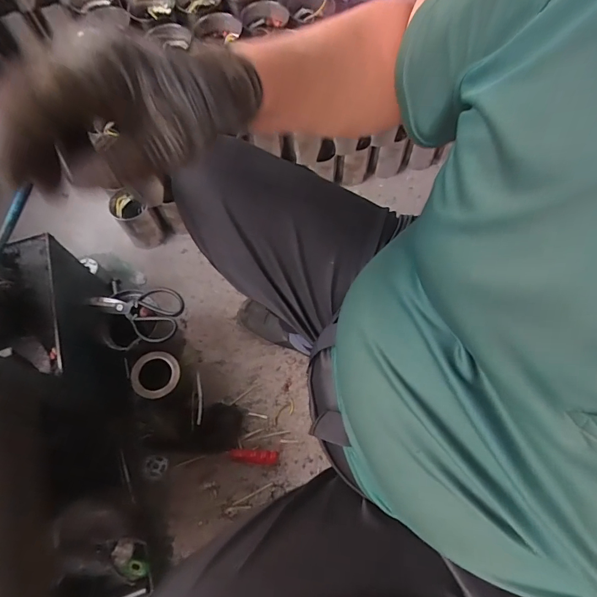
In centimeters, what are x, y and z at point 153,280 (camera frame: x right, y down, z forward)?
(-35.6, -4.5, 102.1)

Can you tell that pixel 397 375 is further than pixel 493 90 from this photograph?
Yes

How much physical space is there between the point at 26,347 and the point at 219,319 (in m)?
0.393

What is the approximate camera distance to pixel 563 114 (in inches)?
8.07

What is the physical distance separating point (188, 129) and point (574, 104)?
0.202 meters

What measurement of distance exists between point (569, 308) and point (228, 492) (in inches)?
30.04

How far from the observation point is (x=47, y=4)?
3.983ft

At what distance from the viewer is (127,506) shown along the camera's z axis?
0.744 metres

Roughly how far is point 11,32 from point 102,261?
851 mm

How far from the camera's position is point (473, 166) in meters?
0.251

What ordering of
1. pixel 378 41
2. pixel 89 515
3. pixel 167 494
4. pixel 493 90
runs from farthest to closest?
1. pixel 167 494
2. pixel 89 515
3. pixel 378 41
4. pixel 493 90

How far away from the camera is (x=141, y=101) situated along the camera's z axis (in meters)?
0.225

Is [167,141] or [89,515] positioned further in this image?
[89,515]

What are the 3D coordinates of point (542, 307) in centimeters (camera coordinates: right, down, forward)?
(13.1, 0.5, 22.3)

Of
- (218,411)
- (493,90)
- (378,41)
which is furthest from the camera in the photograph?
(218,411)

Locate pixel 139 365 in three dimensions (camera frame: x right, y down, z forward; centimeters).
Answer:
(-29.8, 12.7, 77.7)

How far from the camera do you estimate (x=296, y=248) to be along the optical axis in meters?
0.529

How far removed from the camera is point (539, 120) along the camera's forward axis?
0.702 ft

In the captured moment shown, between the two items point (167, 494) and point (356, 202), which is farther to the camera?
point (167, 494)

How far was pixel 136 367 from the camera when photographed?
775 millimetres

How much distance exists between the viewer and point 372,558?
14.78 inches

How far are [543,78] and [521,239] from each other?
81mm

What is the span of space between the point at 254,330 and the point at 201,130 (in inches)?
26.73
